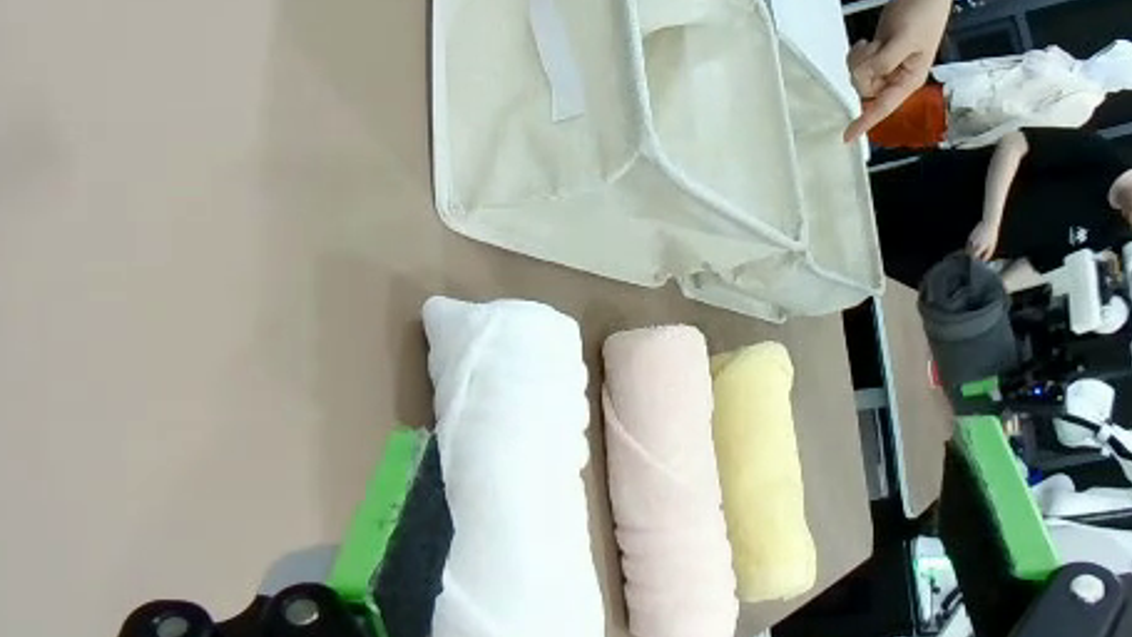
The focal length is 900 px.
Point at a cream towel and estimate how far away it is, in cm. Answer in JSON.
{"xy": [665, 483], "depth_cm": 55.2}
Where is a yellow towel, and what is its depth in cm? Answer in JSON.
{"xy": [760, 466], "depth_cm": 69.5}
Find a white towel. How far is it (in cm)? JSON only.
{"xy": [513, 508], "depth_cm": 38.8}
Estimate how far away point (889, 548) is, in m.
1.886
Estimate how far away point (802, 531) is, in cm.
69.5
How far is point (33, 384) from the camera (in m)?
0.246
